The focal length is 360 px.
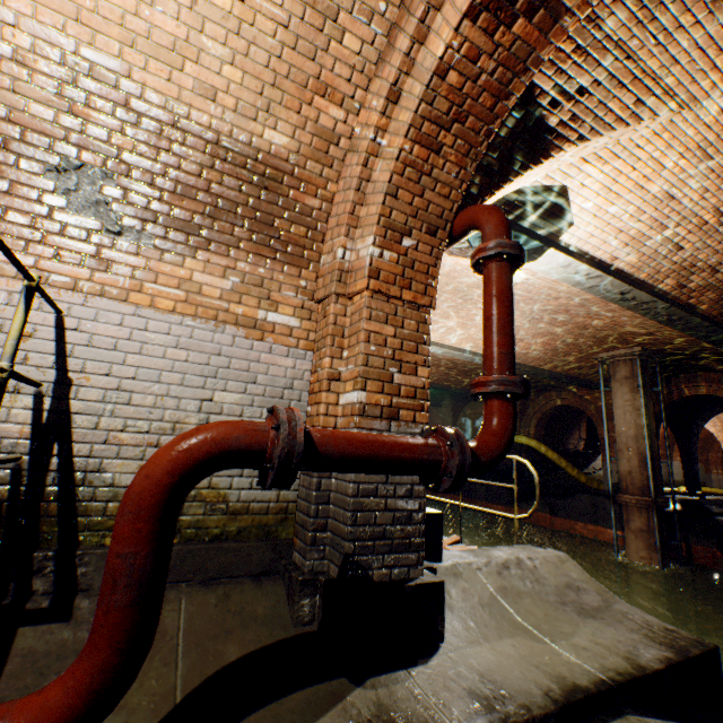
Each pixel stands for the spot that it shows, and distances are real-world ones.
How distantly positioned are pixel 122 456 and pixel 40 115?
239cm

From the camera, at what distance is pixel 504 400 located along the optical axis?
240 centimetres

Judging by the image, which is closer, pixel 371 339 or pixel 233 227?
pixel 371 339

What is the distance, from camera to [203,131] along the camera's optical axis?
111 inches

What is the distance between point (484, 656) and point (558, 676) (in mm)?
456

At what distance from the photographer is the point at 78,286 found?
8.32 feet

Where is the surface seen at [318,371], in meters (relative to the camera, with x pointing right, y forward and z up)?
(-0.37, 3.05, -0.08)

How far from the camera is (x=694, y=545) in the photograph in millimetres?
10539

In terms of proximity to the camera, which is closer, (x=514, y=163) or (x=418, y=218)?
(x=418, y=218)

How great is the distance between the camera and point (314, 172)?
322 cm

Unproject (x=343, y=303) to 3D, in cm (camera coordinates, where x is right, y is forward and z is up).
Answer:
(-15, 308, 50)

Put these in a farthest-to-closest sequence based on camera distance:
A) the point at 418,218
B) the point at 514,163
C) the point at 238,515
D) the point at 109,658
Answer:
the point at 514,163 > the point at 418,218 > the point at 238,515 > the point at 109,658

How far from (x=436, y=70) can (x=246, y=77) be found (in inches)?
56.7

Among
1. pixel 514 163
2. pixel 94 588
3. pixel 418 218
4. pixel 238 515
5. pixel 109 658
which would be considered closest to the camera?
pixel 109 658

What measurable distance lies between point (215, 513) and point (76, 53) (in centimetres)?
333

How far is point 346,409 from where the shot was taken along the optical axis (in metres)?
2.79

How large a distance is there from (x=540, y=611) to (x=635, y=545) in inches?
378

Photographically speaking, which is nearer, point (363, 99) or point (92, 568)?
point (92, 568)

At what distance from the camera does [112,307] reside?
103 inches

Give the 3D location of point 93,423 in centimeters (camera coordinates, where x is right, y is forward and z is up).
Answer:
(-183, 246, -42)

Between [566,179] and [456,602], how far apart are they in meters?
4.73

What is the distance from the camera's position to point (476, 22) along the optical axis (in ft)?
7.54

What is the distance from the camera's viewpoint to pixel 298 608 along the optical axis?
2383 mm
